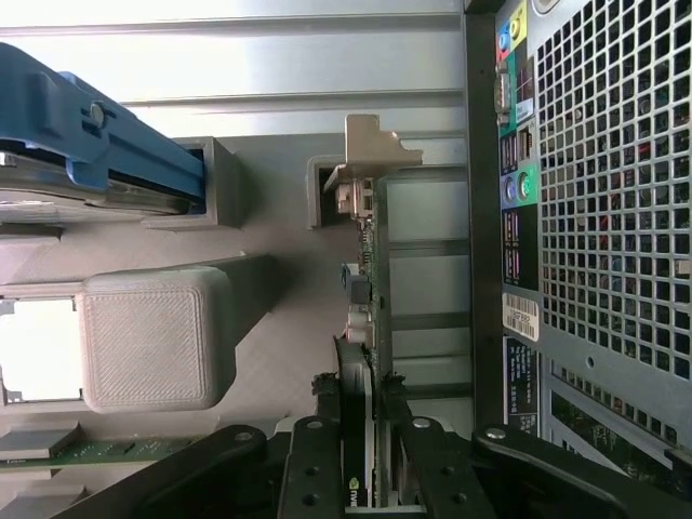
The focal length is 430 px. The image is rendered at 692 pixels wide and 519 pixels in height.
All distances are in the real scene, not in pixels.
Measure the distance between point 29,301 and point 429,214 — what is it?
0.681 ft

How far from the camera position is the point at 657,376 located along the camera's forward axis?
113mm

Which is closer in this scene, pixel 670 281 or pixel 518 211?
pixel 670 281

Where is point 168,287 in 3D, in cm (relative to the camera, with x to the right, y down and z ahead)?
(-3.5, 0.4, 8.4)

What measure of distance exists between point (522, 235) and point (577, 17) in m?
0.085

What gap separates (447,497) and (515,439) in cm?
3.4

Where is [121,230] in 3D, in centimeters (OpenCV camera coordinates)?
(-11.7, -1.8, 22.1)

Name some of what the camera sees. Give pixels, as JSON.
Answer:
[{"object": "gpu", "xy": [370, 281]}]

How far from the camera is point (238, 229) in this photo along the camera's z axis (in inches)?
8.79

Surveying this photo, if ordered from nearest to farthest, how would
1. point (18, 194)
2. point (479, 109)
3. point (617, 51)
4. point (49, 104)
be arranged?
point (49, 104) < point (18, 194) < point (617, 51) < point (479, 109)

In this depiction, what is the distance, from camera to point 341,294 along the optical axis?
0.227 m

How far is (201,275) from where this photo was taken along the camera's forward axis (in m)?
0.087

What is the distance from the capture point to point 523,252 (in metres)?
0.190

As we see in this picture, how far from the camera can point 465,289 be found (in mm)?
233

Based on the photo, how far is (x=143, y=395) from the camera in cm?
8.4

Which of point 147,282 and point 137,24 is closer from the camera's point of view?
point 147,282

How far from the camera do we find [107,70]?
22.3 cm

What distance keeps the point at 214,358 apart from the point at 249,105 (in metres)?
0.175
